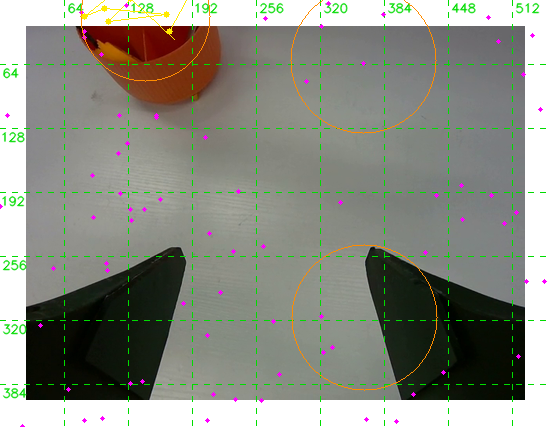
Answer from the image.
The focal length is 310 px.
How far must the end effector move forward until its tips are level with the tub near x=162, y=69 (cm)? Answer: 25
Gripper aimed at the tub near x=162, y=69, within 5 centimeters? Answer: No
